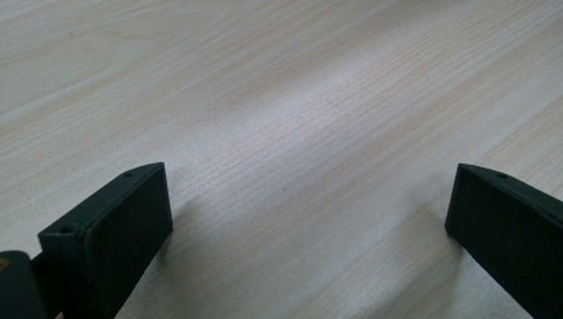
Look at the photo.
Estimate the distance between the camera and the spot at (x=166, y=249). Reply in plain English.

About 9.5 cm from the camera.

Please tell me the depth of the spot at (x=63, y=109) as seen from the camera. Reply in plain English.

Around 11.9 cm.

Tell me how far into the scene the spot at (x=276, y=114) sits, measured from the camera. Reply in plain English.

About 11.8 cm from the camera.

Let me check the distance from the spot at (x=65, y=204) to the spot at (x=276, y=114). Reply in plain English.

My estimate is 8.4 cm.

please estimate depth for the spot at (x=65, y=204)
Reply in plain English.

Its depth is about 10.2 cm.

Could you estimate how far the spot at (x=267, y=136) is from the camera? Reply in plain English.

11.4 cm from the camera.

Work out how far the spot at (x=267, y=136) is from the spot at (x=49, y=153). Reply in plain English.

roughly 8.4 cm

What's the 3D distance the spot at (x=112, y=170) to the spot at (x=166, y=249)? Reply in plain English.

Straight line: 3.8 cm.

